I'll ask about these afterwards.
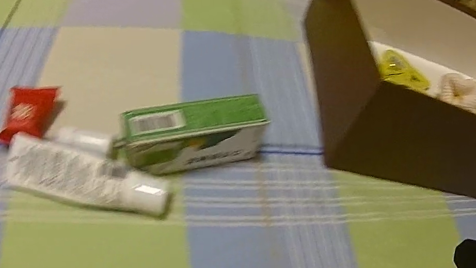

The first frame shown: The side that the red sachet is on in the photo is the left.
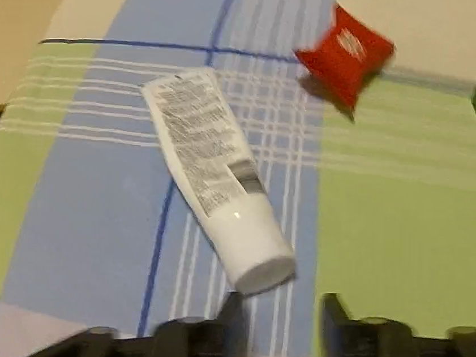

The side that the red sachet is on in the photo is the right.
